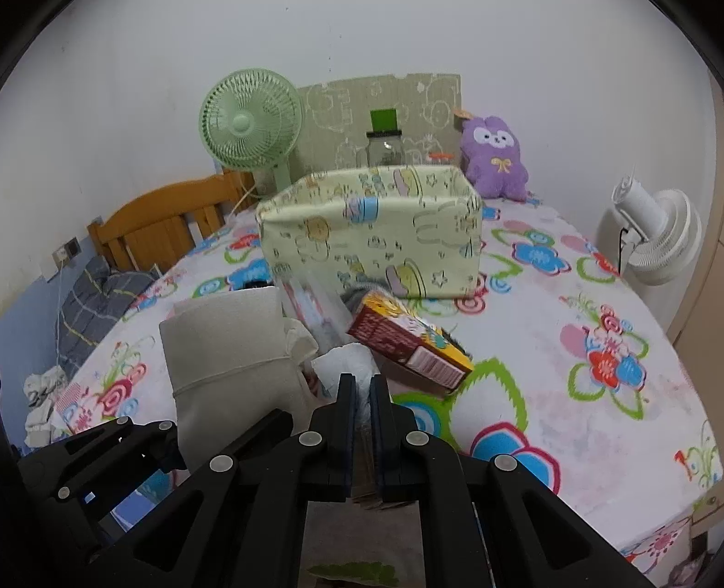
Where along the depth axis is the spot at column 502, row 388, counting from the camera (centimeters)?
16.9 cm.
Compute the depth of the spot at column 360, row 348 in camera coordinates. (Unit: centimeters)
14.6 cm.
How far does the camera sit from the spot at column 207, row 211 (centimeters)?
74.5 cm.
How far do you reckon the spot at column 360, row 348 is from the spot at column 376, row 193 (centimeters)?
25.5 cm.
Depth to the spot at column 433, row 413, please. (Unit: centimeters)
16.3 cm.
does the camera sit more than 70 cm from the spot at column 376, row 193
No.
